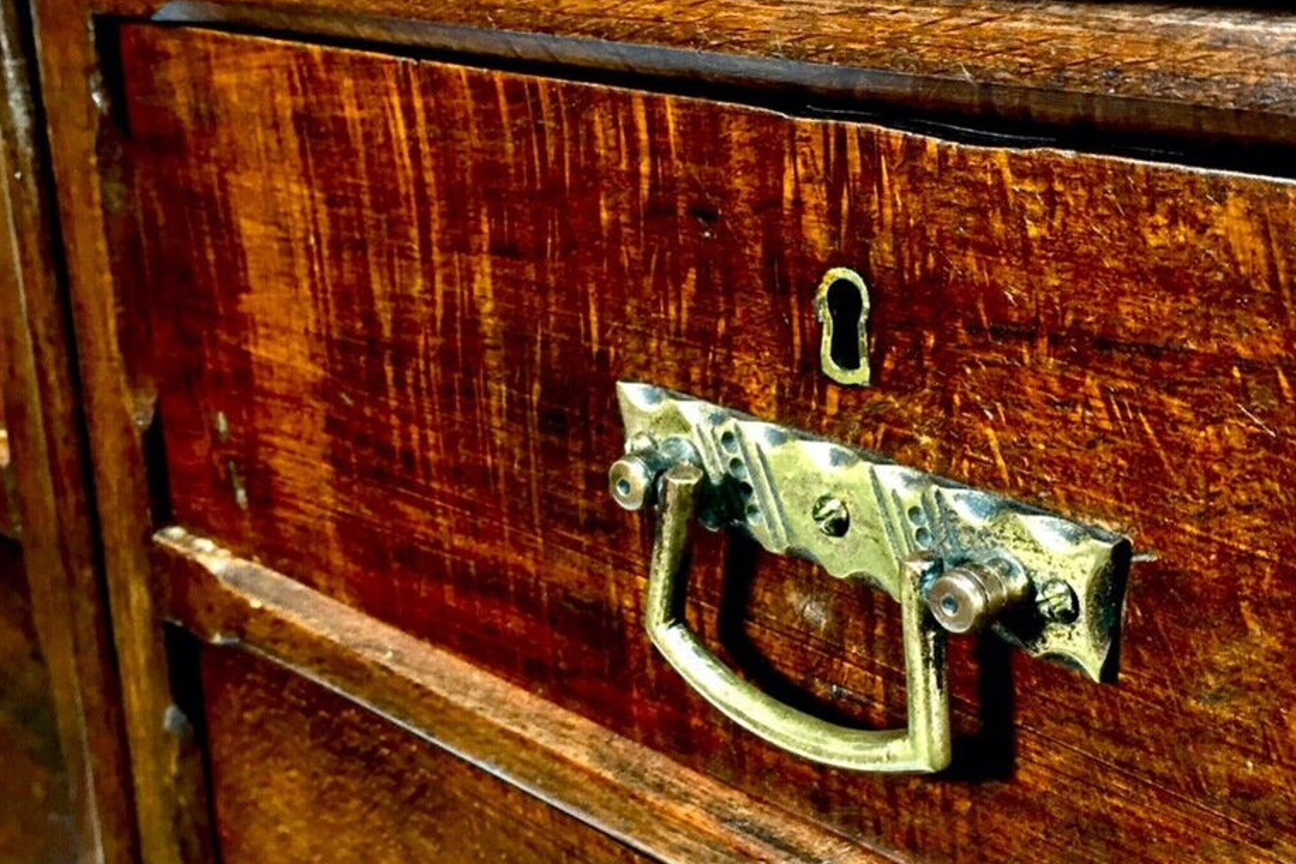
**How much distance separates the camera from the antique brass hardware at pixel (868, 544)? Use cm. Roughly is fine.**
39 cm

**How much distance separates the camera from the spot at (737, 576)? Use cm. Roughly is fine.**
42 cm

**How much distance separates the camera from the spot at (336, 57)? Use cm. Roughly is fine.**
44 cm

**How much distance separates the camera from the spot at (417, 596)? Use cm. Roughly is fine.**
48 cm

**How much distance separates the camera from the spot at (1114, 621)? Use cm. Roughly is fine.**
37 cm

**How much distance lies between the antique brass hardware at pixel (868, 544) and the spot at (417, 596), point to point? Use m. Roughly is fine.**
0.13 m

